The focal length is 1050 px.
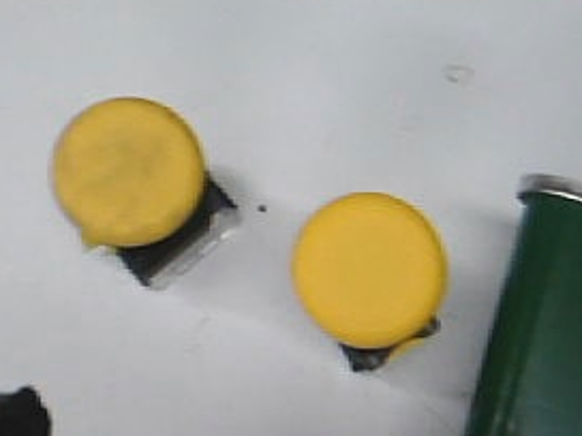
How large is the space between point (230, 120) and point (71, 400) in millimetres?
100

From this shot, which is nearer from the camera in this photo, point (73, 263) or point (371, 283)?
point (371, 283)

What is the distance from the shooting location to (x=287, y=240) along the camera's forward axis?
0.333 m

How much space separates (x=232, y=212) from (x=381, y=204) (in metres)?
0.077

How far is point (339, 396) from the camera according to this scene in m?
0.321

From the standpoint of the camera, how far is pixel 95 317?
0.331m

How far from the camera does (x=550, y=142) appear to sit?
333 mm

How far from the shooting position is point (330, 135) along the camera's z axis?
0.338 m

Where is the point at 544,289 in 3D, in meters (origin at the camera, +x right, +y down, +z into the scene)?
(0.063, 0.018, 0.258)

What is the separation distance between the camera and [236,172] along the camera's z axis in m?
0.338

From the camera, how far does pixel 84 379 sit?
0.327m

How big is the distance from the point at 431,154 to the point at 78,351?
0.126 m

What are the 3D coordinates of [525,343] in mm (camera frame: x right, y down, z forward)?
(58, 31, 256)

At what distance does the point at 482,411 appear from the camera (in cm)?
25.6

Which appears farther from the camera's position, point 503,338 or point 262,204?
point 262,204

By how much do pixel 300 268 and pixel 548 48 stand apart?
13.6 cm

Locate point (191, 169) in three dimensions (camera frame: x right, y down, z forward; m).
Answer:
(-0.025, -0.012, 0.264)

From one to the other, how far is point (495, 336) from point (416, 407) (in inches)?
2.57

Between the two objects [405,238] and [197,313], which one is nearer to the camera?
[405,238]

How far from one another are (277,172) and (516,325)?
0.354 feet

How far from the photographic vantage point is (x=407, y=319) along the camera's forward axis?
0.825 feet
